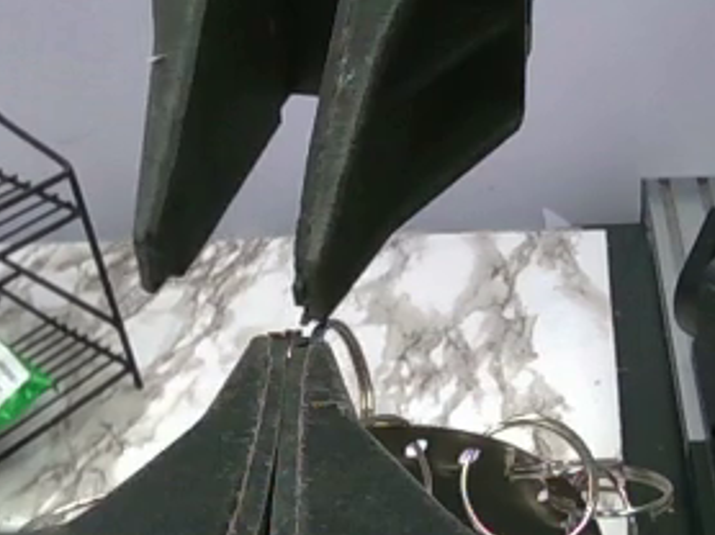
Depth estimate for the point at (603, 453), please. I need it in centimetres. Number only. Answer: 58.2
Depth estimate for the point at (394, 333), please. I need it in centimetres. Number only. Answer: 70.2
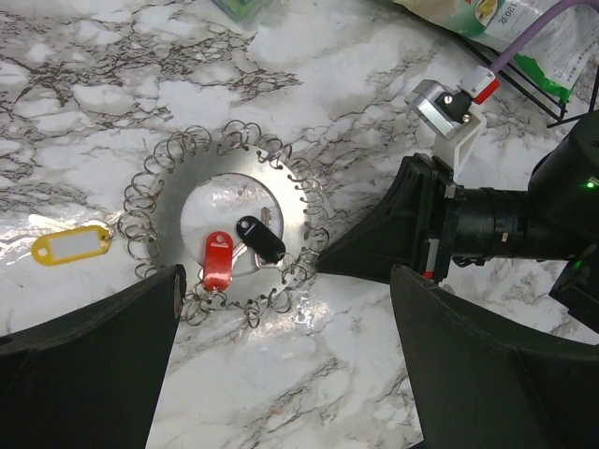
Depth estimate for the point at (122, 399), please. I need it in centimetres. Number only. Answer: 9.9
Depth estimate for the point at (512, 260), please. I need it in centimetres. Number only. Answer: 44.9
